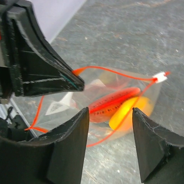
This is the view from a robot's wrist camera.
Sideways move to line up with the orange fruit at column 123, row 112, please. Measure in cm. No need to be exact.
Right 3 centimeters.
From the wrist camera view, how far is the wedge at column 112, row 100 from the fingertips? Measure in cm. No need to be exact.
Approx. 21 centimeters.
